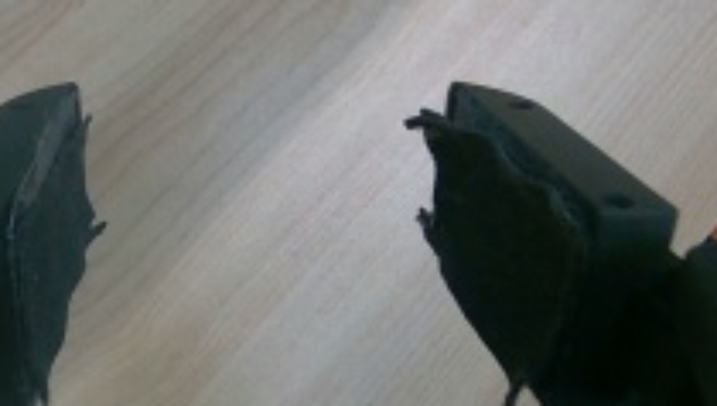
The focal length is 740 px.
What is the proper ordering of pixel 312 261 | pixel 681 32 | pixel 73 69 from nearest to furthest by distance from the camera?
pixel 73 69 → pixel 312 261 → pixel 681 32

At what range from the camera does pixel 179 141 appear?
0.187 m

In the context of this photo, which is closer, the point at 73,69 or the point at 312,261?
the point at 73,69

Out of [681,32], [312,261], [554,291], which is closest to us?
[554,291]

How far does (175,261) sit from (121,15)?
0.065 metres

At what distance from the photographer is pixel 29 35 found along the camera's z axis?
0.173m

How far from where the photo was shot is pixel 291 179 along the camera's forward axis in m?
0.198

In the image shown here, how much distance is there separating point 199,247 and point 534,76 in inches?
4.20

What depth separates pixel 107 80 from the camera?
0.591ft

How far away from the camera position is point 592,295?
84 millimetres

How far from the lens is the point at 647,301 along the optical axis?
85mm

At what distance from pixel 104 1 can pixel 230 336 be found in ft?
0.304

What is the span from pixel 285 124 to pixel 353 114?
1.9cm

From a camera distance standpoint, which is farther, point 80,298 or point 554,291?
point 80,298

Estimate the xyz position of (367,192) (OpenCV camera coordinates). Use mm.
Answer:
(1, -3, 205)

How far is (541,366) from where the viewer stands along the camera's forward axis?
8.9cm

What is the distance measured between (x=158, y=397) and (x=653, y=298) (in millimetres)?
136

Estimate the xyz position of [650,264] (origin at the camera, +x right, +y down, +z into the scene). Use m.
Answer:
(0.029, 0.006, 0.084)

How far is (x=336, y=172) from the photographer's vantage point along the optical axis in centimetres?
20.2

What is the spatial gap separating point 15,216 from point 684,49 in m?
0.215

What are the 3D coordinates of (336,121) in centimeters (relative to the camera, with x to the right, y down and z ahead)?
(-0.7, -2.2, 20.2)

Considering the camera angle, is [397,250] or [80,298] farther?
[397,250]

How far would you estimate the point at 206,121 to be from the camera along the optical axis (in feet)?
0.621
